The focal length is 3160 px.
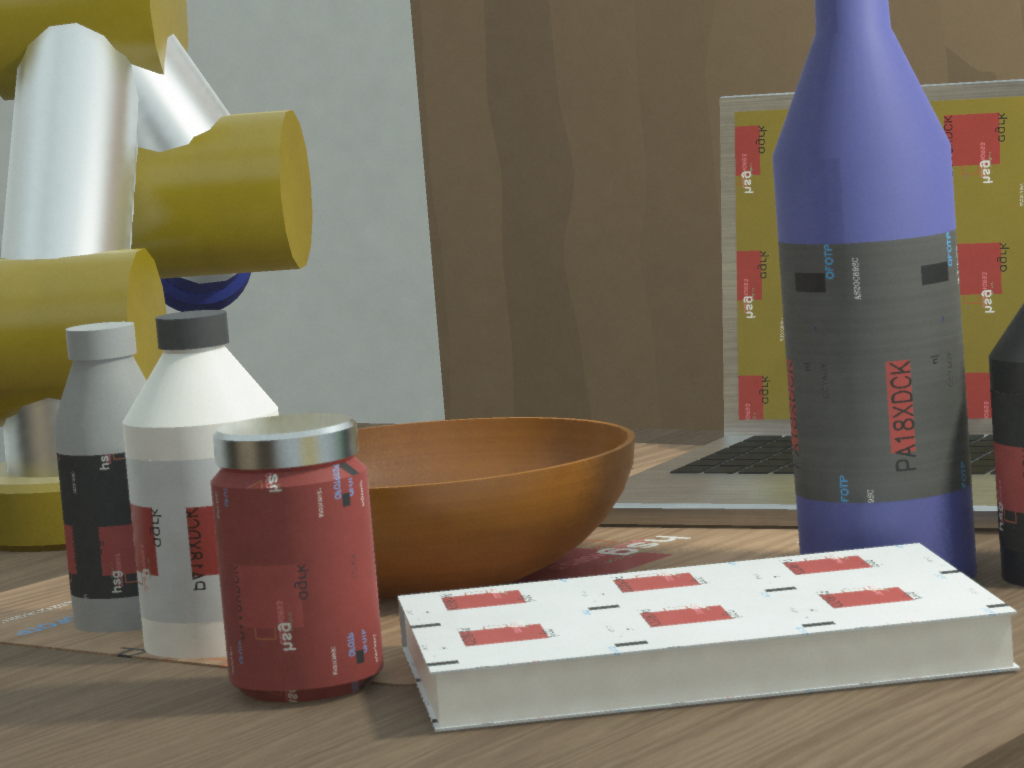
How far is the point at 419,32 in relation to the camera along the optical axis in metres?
2.083

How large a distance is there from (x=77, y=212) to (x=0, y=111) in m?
2.393

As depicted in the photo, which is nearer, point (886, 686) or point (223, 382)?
point (886, 686)

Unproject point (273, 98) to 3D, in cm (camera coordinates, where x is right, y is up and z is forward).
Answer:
(-31.6, 37.9, 419.7)

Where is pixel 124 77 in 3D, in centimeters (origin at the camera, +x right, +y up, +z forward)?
(-20.8, 16.5, 170.0)

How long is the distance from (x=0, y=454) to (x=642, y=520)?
8.491ft

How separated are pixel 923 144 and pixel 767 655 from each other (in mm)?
264

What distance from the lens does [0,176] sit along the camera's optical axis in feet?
13.112

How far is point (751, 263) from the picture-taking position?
5.643 ft

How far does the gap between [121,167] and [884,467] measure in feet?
1.720

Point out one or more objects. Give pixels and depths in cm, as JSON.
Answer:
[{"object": "bottle", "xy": [99, 476], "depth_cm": 137.7}, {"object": "bowl", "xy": [487, 510], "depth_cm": 135.4}]

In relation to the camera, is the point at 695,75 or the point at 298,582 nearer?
the point at 298,582

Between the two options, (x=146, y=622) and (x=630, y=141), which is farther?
(x=630, y=141)

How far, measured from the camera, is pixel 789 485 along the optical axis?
5.091 ft

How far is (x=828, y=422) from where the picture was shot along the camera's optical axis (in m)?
1.337

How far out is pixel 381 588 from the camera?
1.391m

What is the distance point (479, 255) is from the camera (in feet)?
6.834

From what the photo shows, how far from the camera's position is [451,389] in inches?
83.18
